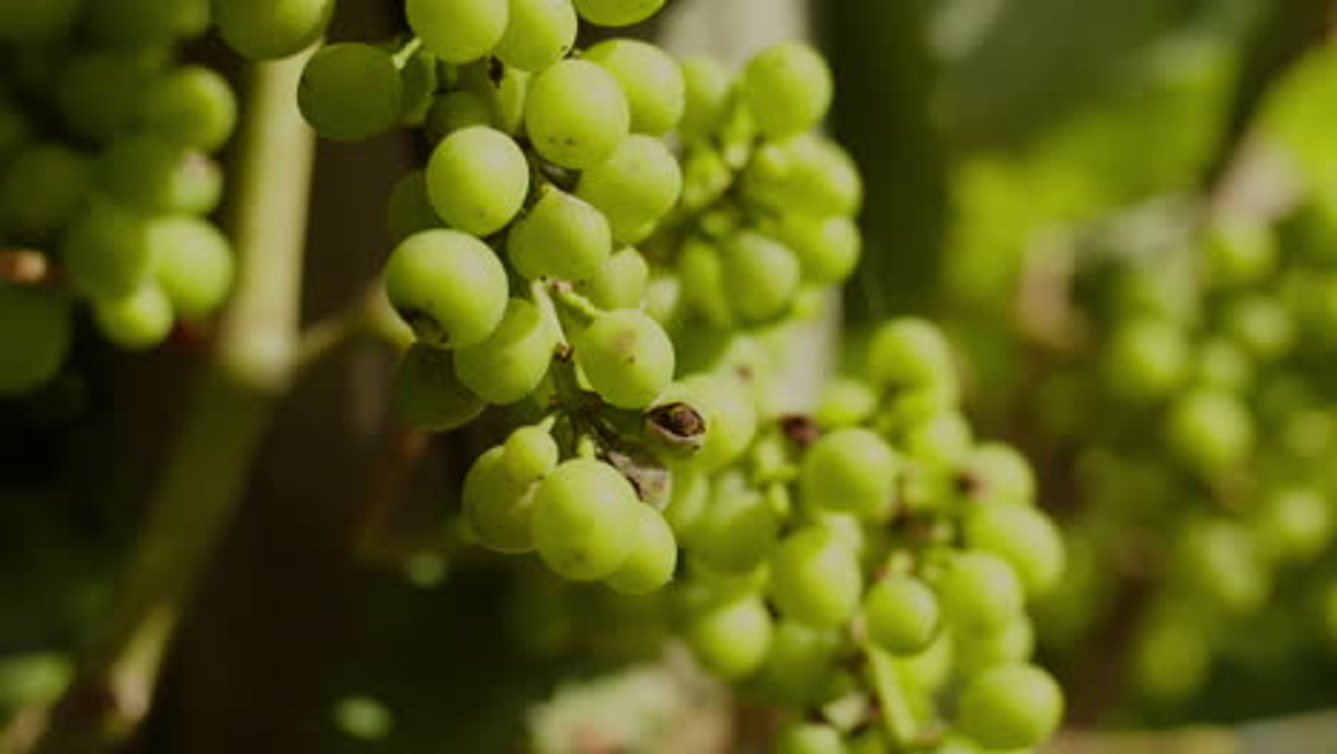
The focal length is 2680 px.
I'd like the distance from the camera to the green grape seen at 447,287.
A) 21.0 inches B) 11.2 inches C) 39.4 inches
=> B)
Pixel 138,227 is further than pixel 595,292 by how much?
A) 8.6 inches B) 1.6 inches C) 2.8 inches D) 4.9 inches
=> C)
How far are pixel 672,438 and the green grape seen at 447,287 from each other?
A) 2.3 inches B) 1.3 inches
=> B)
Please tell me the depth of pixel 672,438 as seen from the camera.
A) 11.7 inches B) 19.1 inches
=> A)
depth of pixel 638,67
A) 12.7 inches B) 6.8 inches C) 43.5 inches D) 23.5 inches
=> A)
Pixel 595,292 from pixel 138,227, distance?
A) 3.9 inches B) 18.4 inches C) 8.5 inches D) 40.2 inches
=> A)
